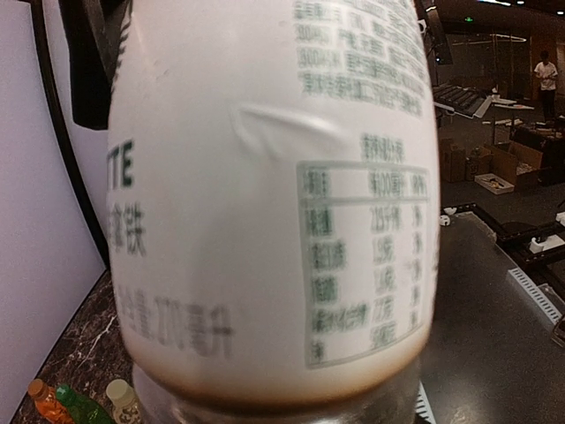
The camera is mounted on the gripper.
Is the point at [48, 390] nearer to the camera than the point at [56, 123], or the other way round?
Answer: point at [48, 390]
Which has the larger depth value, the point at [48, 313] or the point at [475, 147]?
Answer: point at [475, 147]
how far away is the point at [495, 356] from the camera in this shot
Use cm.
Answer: 40.6
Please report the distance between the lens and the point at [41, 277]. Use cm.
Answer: 63.7
